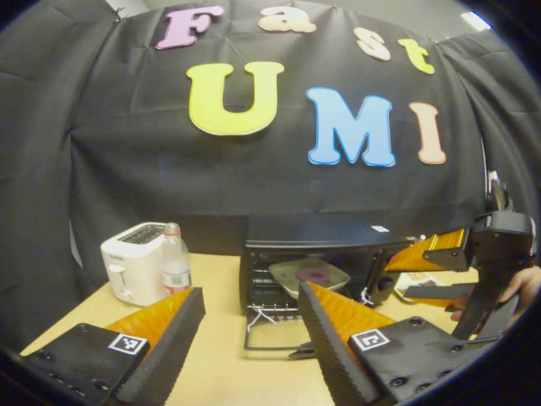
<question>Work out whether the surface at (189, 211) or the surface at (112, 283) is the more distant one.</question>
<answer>the surface at (189, 211)</answer>
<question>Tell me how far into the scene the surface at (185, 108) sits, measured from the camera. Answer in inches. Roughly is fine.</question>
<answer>25 inches</answer>
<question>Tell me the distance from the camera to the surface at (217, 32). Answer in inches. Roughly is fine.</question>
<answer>25 inches</answer>
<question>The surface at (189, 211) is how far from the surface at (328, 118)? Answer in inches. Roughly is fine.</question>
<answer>25 inches</answer>
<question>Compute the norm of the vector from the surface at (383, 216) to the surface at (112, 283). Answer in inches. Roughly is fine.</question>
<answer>36 inches</answer>
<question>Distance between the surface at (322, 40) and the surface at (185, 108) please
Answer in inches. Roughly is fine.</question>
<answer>27 inches</answer>
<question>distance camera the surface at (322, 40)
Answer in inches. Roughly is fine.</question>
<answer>26 inches</answer>
